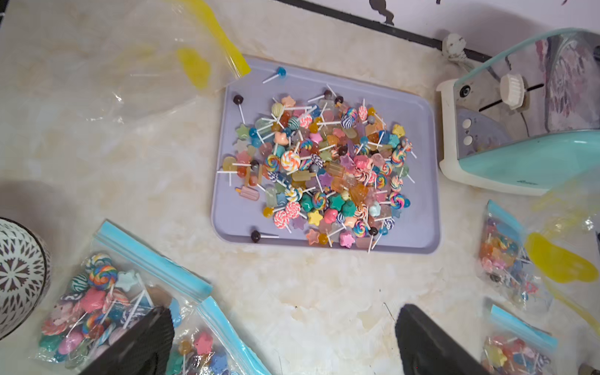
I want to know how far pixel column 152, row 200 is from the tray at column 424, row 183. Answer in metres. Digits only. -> 0.434
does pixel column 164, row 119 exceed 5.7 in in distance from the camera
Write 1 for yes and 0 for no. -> 1
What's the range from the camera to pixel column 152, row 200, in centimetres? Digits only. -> 31.8
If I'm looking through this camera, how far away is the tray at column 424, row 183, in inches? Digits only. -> 17.9
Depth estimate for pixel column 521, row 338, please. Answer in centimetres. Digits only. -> 46.2
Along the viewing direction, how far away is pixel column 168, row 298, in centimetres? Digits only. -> 30.5
